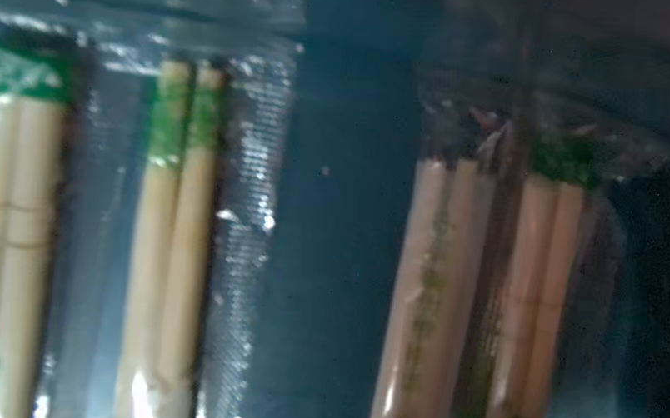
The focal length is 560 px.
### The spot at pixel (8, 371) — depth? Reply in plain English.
Its depth is about 4.0 inches.

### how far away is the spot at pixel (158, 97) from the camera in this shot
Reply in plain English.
Depth: 3.6 inches.

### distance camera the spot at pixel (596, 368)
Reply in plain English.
3.9 inches or so.

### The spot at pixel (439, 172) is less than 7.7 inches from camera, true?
yes

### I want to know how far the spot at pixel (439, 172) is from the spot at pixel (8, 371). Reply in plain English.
I'd say 2.7 inches.

